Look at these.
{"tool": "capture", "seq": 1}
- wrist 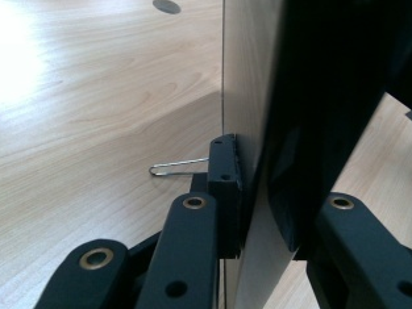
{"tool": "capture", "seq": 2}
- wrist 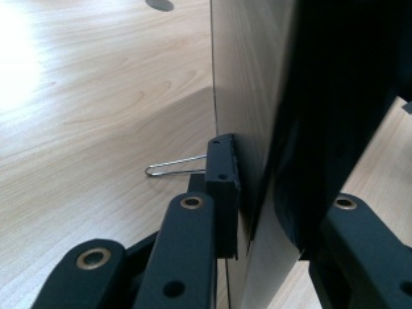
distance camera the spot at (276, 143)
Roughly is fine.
5 centimetres
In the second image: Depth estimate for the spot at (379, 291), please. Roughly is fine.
5 centimetres
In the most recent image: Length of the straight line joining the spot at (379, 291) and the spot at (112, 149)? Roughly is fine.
27 centimetres
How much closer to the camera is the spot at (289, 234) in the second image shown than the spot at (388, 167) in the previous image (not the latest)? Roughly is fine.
32 centimetres
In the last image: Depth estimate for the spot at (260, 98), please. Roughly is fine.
6 centimetres
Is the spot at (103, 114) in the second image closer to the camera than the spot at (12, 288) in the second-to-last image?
no
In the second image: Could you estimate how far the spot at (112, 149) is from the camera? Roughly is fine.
29 centimetres
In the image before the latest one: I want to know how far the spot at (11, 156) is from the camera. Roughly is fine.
25 centimetres
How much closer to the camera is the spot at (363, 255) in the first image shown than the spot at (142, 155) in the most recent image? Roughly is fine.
23 centimetres
